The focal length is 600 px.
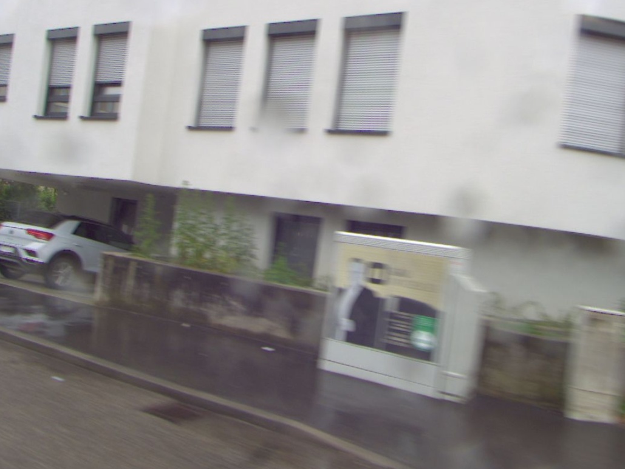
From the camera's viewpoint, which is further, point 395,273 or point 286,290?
point 286,290

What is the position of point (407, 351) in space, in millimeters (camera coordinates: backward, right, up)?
(-6465, 1026, -1217)

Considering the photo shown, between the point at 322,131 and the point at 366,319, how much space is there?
3946 millimetres

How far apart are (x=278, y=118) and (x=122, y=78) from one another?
11.3ft

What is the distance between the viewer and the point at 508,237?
897 cm

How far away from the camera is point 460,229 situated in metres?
9.14

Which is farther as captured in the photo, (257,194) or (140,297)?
(257,194)

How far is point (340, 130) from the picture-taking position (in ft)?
31.7

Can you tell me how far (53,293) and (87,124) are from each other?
3.25 meters

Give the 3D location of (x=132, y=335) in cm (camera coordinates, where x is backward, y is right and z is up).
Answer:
(-931, -283, -151)

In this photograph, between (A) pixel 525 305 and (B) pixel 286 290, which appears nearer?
(B) pixel 286 290

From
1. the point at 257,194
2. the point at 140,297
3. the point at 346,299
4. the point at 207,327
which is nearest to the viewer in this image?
the point at 346,299

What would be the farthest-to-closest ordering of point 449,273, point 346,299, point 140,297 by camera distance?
1. point 140,297
2. point 346,299
3. point 449,273

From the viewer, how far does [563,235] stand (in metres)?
8.96

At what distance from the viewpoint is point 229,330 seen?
839 centimetres

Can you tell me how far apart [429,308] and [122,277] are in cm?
529

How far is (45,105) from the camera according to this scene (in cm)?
1272

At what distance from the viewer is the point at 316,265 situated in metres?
10.5

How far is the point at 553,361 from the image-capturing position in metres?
6.27

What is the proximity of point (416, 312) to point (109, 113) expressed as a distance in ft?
25.8

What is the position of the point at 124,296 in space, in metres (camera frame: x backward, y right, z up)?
(-9.50, -3.00, -0.95)

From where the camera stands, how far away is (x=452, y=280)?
6.30m

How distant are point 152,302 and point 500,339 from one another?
5231 millimetres
